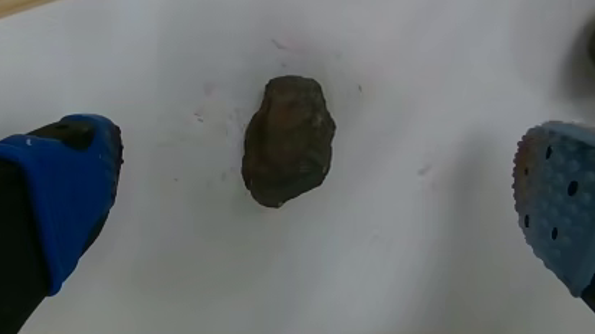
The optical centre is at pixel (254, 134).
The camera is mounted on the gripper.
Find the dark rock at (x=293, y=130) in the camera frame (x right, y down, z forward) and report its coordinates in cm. 0.8, -0.1, 12.1
